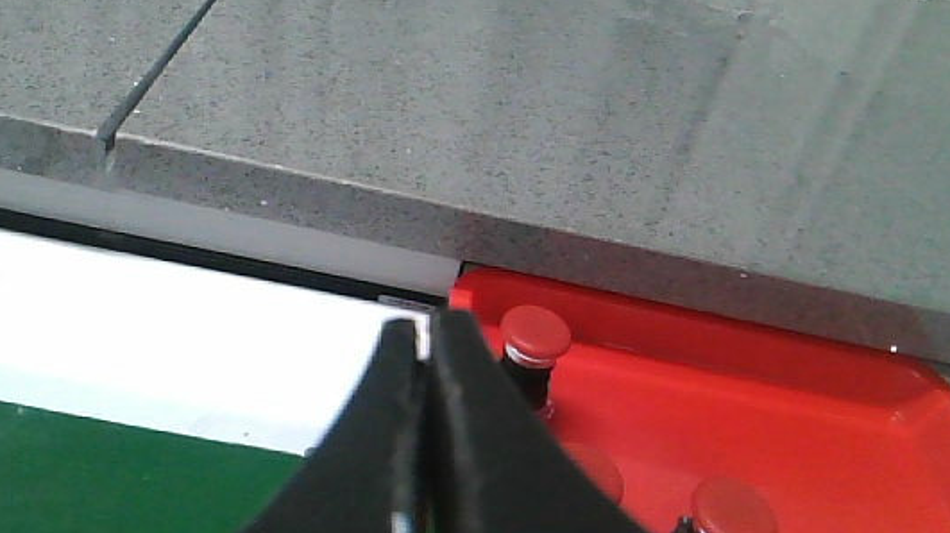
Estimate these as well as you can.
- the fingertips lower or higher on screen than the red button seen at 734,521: higher
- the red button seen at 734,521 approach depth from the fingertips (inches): 8.4
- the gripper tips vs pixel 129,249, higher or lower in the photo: lower
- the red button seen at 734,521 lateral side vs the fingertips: right
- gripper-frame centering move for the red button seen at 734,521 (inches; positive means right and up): [5.3, -8.8]
